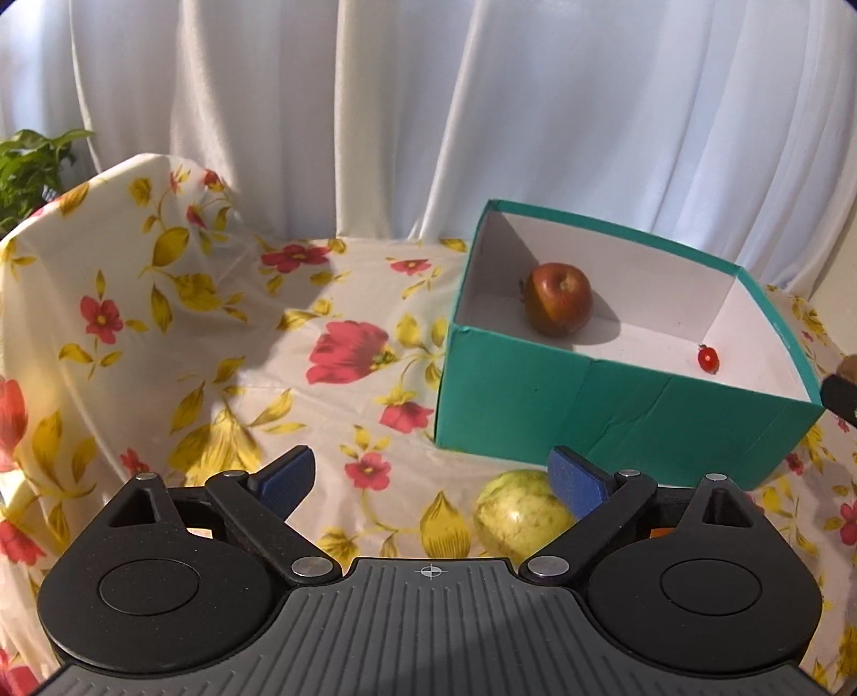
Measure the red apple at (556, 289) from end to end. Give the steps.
Actual size ≈ 7.1 cm
Opposite edges: (553, 262), (562, 337)
Apparent size = sqrt((562 - 553)^2 + (337 - 262)^2) = 76 px
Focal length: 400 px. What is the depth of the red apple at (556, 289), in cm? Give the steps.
Distance = focal length * actual size / apparent size = 400 * 7.1 / 76 = 37.4 cm
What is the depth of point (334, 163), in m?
0.45
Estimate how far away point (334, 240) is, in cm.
49.8
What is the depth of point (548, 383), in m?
0.21
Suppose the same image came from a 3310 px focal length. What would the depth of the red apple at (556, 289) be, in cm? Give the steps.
Distance = focal length * actual size / apparent size = 3310 * 7.1 / 76 = 309.2 cm
